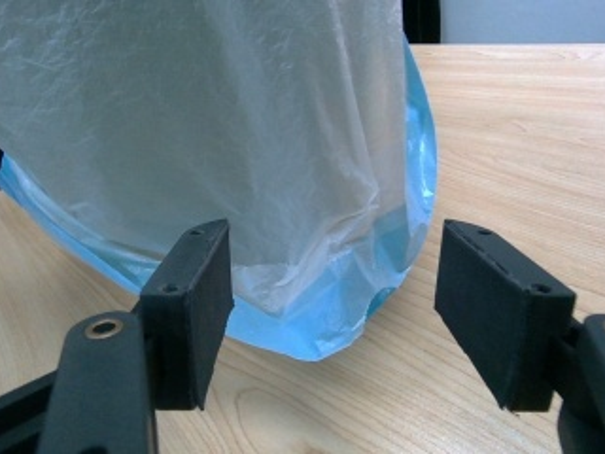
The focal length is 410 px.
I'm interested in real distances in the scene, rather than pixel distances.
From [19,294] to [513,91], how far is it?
437mm

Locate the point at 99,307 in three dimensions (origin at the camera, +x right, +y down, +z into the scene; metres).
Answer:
(-0.124, 0.049, 0.250)

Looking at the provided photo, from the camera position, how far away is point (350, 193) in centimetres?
14.6

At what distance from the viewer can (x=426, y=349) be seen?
18.0 cm

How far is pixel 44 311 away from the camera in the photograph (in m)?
0.260

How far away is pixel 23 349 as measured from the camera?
0.775 feet

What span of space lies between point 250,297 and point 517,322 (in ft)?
0.350

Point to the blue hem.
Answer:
(326, 322)

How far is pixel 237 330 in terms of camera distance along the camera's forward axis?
0.166 m

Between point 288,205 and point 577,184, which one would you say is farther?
point 577,184

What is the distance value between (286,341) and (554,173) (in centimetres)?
21.5

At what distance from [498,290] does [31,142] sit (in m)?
0.140

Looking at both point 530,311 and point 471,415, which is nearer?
point 530,311

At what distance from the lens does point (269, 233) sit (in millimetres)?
152

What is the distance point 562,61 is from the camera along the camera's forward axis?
1.347 ft

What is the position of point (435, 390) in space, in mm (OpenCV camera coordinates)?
(53, 65, 164)

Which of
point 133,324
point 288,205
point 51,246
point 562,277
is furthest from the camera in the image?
point 51,246

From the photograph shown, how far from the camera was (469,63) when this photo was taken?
0.462 m
